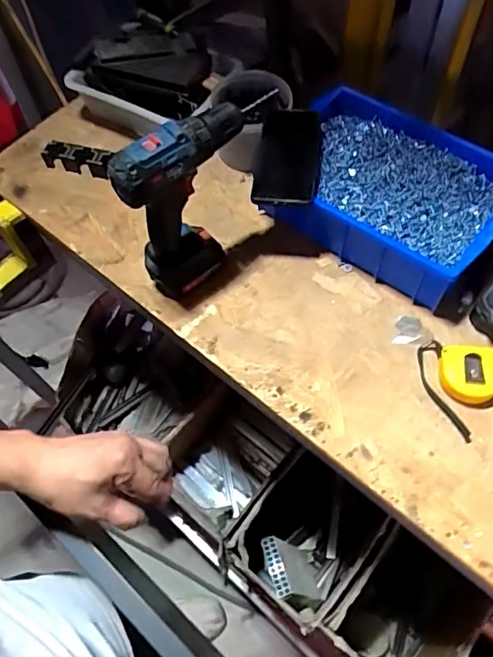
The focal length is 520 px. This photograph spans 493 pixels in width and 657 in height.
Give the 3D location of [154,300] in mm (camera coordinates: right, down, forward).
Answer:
(-120, -37, 687)

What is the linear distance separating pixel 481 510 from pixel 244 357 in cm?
30.4

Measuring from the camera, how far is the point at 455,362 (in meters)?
0.589

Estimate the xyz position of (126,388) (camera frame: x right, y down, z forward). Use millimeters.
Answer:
(-286, 143, 1243)

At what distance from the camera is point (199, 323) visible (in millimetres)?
664

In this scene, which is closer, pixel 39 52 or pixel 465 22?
pixel 465 22

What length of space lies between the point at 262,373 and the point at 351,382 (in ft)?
0.346

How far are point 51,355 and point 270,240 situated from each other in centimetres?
94.7

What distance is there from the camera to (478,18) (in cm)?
70.9

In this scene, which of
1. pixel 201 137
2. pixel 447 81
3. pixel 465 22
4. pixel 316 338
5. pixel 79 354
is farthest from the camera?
pixel 79 354

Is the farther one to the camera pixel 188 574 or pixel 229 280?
pixel 188 574

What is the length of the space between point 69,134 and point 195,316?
1.671ft

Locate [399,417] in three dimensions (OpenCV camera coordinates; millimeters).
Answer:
(173, 100, 589)

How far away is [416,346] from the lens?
2.054 ft

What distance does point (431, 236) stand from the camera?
25.15 inches

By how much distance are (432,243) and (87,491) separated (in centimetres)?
47.4

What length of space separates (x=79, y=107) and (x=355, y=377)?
675mm

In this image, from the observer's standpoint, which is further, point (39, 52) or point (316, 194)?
point (39, 52)

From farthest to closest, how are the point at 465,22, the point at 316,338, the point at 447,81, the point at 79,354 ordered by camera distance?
the point at 79,354 → the point at 447,81 → the point at 465,22 → the point at 316,338

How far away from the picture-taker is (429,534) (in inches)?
20.94

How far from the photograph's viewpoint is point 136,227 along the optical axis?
2.492ft

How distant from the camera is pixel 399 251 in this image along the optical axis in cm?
60.2

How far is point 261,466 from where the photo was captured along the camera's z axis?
45.68 inches
